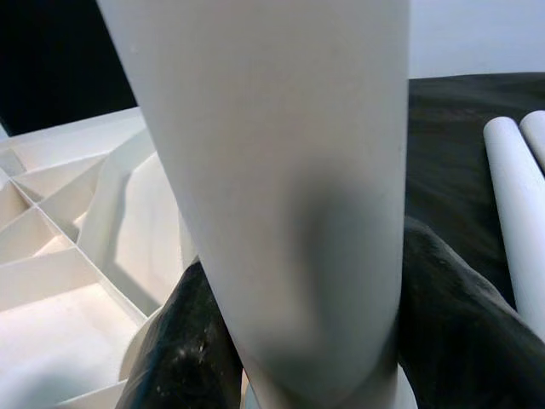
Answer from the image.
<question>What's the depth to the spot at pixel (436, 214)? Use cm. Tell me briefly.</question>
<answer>Maybe 31.6cm.</answer>
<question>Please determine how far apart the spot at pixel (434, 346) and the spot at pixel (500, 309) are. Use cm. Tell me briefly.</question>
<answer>1.2cm or so.</answer>
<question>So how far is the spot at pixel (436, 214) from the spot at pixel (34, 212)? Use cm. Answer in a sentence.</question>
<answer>I'd say 33.7cm.</answer>
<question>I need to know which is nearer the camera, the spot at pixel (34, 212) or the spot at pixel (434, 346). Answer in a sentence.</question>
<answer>The spot at pixel (434, 346) is closer to the camera.</answer>
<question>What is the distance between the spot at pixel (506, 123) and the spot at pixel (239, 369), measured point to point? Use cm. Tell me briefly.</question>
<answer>47.8cm</answer>
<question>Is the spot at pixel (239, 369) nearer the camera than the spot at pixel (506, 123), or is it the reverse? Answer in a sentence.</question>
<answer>The spot at pixel (239, 369) is closer to the camera.</answer>
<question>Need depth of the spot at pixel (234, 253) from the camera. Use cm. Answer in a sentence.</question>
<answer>It's roughly 5.3cm from the lens.</answer>
